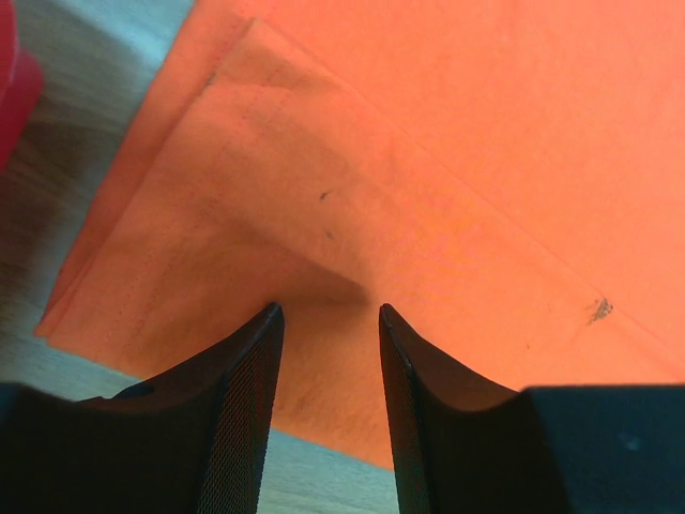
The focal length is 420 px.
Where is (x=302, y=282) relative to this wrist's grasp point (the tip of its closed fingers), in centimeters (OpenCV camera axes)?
(-1.0, -1.1, 0.6)

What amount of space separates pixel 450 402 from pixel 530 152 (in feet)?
0.435

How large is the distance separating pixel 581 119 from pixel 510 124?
3.5cm

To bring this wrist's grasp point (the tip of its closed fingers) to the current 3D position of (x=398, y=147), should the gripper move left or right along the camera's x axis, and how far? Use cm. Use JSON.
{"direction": "right", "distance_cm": 2.6}

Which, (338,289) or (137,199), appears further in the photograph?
(338,289)

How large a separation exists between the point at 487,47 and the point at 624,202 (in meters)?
0.097

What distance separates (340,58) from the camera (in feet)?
0.453

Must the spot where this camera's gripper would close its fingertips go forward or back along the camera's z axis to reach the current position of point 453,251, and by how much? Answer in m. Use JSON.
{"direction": "forward", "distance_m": 0.019}

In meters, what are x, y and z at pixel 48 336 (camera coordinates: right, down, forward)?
(-0.097, 0.024, 0.136)

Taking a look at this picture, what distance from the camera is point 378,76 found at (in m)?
0.143

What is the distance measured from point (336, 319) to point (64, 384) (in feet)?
0.317

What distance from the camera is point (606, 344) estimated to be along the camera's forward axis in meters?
0.206

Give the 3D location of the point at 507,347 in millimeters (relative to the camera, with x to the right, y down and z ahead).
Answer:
(73, 38, 188)

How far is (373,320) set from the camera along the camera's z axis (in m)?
0.168

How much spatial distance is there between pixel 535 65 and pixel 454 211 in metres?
0.063

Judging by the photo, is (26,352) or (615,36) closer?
(26,352)

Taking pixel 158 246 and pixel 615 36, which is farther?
pixel 615 36

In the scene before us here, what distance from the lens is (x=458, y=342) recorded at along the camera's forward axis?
180mm

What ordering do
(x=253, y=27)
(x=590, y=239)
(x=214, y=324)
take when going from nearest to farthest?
1. (x=253, y=27)
2. (x=214, y=324)
3. (x=590, y=239)

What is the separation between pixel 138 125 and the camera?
0.417ft

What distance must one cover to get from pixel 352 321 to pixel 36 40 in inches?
5.22

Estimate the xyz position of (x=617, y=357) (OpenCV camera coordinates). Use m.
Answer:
(0.138, 0.048, 0.210)

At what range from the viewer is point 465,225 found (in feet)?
0.546

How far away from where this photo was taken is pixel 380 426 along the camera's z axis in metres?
0.182

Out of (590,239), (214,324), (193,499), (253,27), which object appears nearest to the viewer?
(193,499)

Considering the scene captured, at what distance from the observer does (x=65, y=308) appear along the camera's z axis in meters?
0.135

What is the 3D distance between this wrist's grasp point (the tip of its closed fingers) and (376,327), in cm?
2.8
